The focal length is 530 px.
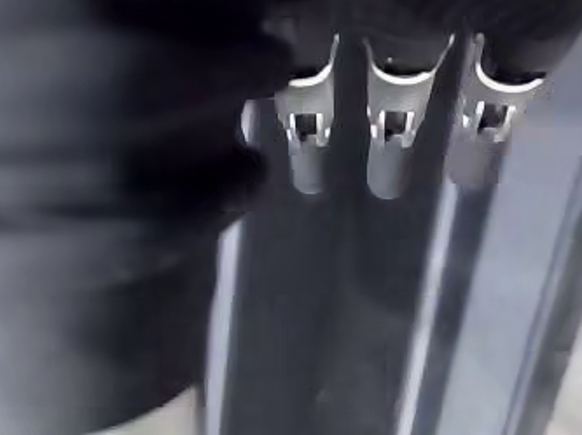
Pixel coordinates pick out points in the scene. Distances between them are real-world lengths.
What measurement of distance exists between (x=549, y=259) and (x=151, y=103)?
58.8cm

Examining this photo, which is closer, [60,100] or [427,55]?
[60,100]

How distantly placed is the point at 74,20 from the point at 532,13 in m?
0.066

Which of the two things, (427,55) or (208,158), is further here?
(427,55)

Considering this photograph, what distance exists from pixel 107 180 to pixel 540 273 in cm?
58.9

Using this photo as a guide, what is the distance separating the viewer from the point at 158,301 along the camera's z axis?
0.204 feet

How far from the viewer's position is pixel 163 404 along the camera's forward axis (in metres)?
0.066

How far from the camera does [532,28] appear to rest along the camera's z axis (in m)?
0.086

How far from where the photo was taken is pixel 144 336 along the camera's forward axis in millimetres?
62

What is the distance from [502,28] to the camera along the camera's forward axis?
0.086 meters

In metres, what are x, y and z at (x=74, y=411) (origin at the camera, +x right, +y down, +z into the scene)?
(-0.026, 0.023, 0.062)

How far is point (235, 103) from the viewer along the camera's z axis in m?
0.061

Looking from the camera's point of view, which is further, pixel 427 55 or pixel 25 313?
pixel 427 55

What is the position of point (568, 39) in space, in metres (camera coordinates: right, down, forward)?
(0.048, -0.030, 0.094)

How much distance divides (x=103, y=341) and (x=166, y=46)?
32mm

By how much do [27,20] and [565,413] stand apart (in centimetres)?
74.5

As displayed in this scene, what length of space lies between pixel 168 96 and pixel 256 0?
1.5 cm

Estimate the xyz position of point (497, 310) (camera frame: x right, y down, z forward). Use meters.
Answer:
(0.241, 0.108, 0.599)

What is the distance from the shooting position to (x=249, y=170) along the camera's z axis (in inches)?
2.60

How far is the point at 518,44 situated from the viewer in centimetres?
9.1

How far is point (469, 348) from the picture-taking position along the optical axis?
0.627 m
